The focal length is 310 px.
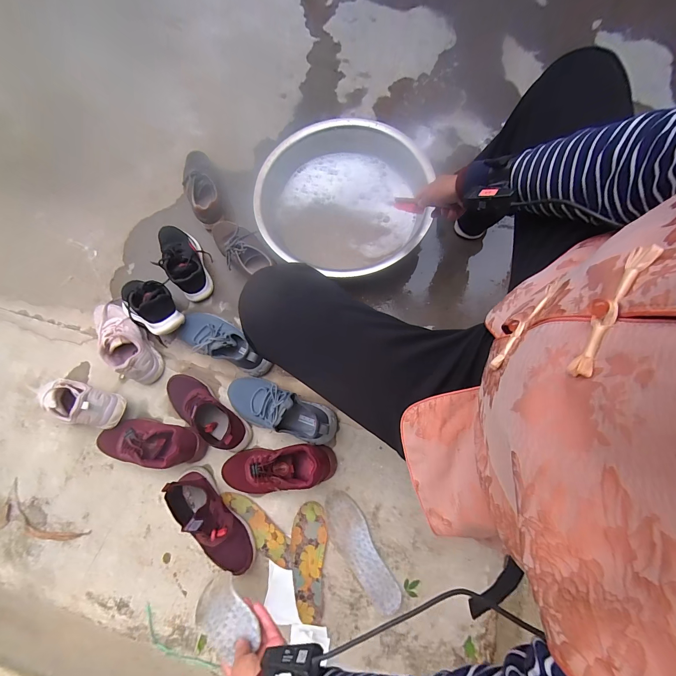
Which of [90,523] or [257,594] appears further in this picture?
[90,523]

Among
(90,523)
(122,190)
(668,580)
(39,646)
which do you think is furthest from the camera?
(122,190)

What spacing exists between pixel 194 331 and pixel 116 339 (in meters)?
0.18

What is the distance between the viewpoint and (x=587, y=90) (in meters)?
0.48

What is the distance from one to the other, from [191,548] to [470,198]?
90.3 cm

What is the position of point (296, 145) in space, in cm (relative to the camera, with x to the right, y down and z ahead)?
(-11.4, -52.6, 85.2)

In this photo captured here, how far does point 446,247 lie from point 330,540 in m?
0.80

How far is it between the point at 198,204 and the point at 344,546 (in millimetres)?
940

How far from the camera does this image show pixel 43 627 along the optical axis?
64.6 cm

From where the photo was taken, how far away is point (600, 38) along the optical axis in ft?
3.34

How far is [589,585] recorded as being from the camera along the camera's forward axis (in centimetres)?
13.8

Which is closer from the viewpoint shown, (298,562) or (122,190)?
(298,562)

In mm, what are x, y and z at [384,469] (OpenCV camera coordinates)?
(111, 309, 738)

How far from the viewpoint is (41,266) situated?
0.95m

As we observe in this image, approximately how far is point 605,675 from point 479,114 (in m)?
1.24

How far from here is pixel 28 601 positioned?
687mm

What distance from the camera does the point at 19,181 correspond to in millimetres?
1197

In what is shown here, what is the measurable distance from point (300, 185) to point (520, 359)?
2.790ft

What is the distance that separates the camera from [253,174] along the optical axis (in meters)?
1.01

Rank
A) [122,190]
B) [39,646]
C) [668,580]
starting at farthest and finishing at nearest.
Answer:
[122,190], [39,646], [668,580]

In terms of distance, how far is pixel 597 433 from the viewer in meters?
0.16

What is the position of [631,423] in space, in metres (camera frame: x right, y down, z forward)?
(0.132, 0.039, 0.141)

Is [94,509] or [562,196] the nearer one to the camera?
[562,196]
